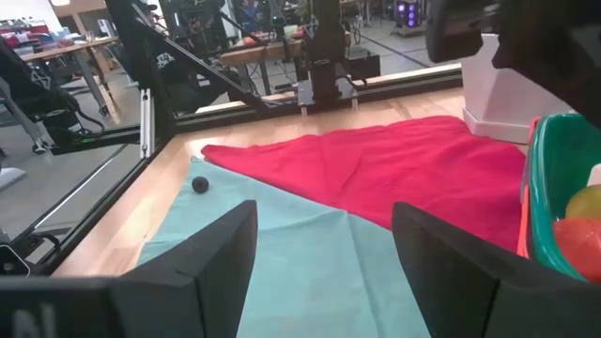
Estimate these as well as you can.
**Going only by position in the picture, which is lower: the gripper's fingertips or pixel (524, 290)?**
pixel (524, 290)

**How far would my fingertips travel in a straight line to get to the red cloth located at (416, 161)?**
32.7 cm

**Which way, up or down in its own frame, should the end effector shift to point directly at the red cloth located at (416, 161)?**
down

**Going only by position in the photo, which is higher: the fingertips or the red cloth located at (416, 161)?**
the red cloth located at (416, 161)

